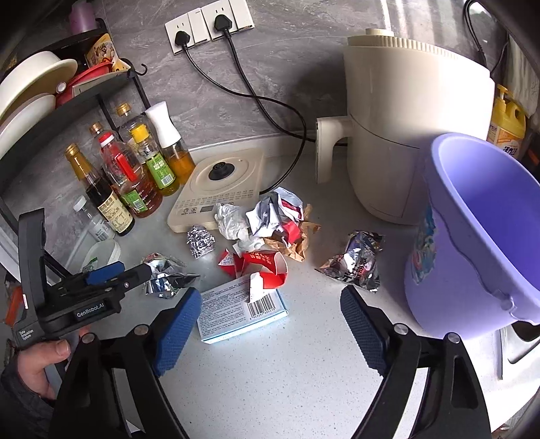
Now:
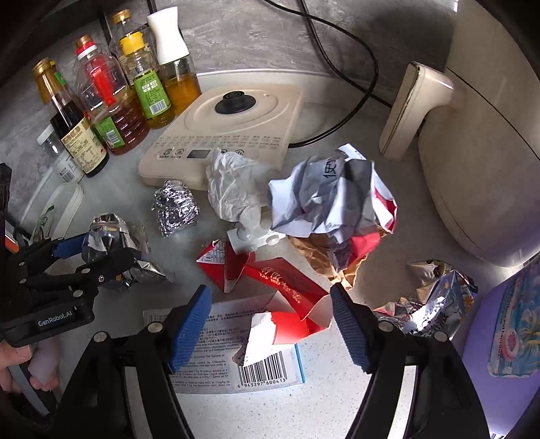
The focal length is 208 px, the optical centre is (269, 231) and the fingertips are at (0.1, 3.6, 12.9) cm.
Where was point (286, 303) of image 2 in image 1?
[267, 269]
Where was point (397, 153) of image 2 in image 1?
[324, 178]
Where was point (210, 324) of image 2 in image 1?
[231, 290]
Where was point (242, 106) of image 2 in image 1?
[226, 172]
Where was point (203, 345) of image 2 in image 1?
[228, 302]
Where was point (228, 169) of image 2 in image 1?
[227, 213]
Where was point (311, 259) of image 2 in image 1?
[278, 248]
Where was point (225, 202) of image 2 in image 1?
[228, 230]
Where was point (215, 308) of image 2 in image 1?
[232, 282]
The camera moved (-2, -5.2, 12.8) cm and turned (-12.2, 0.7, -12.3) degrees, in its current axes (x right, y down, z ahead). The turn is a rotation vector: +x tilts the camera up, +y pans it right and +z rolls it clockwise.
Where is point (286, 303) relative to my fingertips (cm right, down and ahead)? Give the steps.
Same point in image 1: (267, 269)
Lens distortion: small
Corrected for the turn = (267, 269) rotated by (12.2, -0.7, 12.3) degrees = (261, 223)
Parallax in y = 223 - 303 = -80 px
Pixels from centre = 223 - 231 = -8 px
Depth = (focal length * move down - pixels from centre * move ahead) / parallax = (208 * (-5.2) - (-8) * 12.8) / (-80) = (-1081.6 - (-102.4)) / (-80) = -979.2 / (-80) = 12.2 cm
Right of the camera ~ 1.0 cm
Down from the camera ~ 4.4 cm
From the fingertips = (right, down, depth) - fingertips = (1.0, 4.4, 12.2) - (0.1, 3.6, 12.9) = (0.9, 0.8, -0.7) cm
Is that point where the fingertips would close? yes
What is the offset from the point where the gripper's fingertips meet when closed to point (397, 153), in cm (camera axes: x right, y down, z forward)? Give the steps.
Same point in image 1: (324, 178)
Lens distortion: too large to triangulate
Estimated depth ~ 17.1 cm
Right of the camera ~ 12.9 cm
Down from the camera ~ -8.0 cm
From the fingertips = (right, down, depth) - fingertips = (12.9, -8.0, 17.1) - (0.1, 3.6, 12.9) = (12.8, -11.6, 4.2) cm
Is that point where the fingertips would close? no
